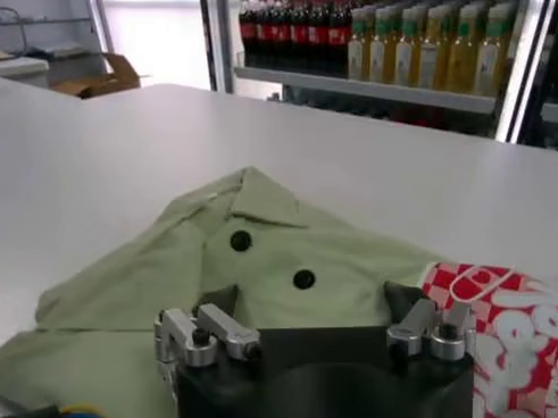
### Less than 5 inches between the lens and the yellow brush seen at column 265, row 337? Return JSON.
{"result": null}

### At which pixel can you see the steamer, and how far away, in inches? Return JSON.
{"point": null, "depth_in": null}

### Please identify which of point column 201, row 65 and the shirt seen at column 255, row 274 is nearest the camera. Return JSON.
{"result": "shirt seen at column 255, row 274"}

